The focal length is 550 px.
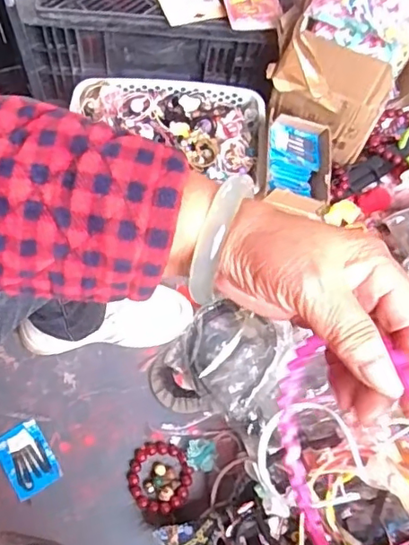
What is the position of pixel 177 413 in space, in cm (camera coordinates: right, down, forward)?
(-4.2, 19.5, 77.4)

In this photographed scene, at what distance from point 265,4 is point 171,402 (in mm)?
581

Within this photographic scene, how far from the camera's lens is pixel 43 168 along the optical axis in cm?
27.6

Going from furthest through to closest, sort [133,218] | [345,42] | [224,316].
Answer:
1. [224,316]
2. [345,42]
3. [133,218]

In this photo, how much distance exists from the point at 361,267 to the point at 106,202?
129 mm

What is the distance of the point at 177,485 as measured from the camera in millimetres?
736

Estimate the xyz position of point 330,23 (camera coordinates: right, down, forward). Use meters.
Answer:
(0.157, -0.318, 0.699)

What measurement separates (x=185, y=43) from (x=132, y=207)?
2.053 feet

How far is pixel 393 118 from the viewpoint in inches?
37.57

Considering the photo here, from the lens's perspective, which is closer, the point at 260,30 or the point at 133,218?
the point at 133,218

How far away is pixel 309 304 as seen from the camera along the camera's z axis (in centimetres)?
25.6

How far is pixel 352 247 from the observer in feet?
0.898

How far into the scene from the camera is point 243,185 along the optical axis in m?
0.298

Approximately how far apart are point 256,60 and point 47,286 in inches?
25.76

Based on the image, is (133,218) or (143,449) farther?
(143,449)

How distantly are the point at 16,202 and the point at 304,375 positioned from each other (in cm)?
56.4

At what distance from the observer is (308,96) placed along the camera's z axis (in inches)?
30.61

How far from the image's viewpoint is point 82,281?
0.300 m

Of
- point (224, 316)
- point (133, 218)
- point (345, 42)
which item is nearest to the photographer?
point (133, 218)

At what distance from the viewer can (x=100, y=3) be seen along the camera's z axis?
79.2cm

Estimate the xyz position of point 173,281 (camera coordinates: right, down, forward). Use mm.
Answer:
(-50, 11, 832)

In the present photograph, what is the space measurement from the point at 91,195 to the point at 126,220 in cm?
2.2

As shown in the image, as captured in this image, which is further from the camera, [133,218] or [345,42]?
[345,42]
